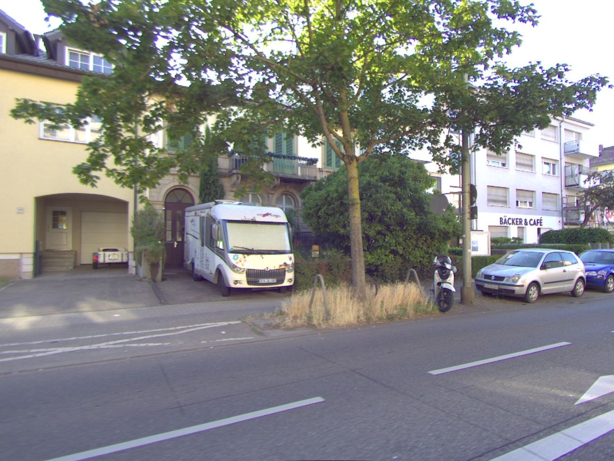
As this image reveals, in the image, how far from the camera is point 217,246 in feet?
37.5

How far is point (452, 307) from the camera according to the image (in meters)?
9.03

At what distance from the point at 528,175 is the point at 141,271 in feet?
94.6

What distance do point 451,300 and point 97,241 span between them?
18.7 metres

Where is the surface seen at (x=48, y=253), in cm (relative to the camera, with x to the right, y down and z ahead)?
(-1213, 105, 1867)

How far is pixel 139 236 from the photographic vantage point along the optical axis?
14716mm

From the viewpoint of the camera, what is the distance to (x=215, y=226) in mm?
11518

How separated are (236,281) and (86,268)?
9.27 metres

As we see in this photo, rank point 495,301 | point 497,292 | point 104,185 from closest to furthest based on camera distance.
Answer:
point 495,301
point 497,292
point 104,185

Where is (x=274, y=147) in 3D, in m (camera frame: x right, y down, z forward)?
(-1.58, -3.95, 18.87)

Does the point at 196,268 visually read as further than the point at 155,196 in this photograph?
No

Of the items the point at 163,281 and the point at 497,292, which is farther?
the point at 163,281

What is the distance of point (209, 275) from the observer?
38.9 ft

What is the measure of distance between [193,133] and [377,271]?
7.70 m

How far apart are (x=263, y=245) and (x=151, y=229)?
5952mm

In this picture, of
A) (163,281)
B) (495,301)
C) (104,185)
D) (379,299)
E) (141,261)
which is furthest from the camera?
(104,185)

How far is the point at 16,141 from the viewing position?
14.7m

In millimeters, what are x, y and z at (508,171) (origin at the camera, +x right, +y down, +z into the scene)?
(15540, -4361, 28139)

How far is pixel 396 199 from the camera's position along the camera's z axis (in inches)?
511

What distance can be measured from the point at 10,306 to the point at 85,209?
12935mm

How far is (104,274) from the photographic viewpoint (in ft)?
48.1

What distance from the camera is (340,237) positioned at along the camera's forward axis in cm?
1446
